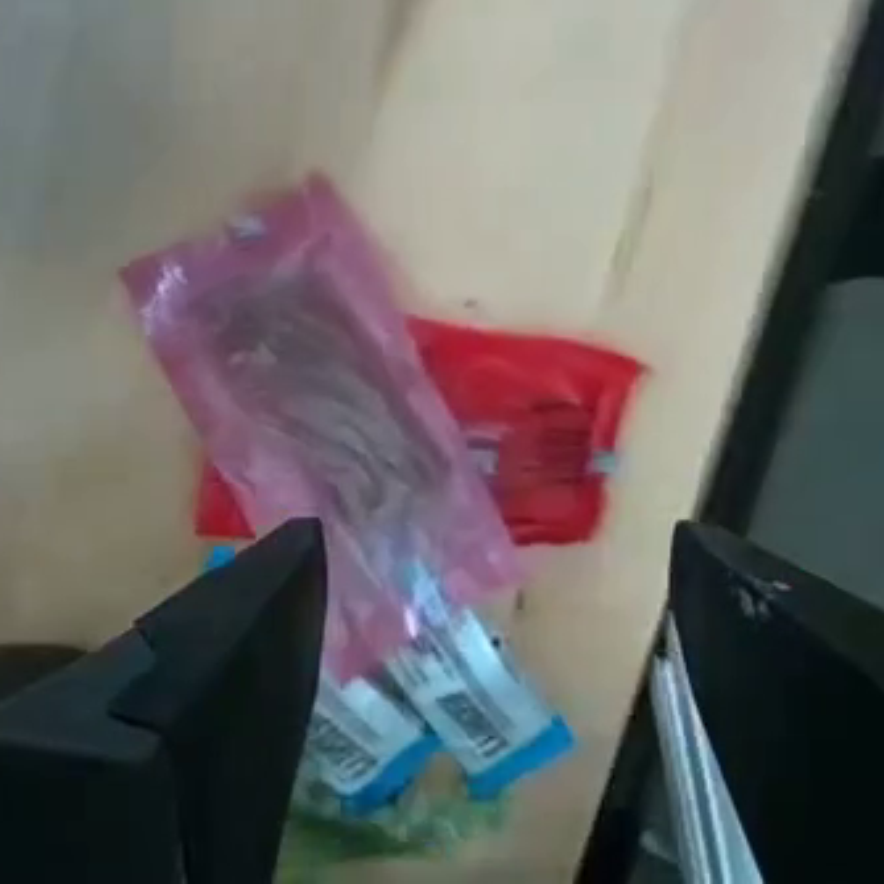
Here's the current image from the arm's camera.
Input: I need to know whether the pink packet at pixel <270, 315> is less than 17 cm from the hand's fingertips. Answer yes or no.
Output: Yes.
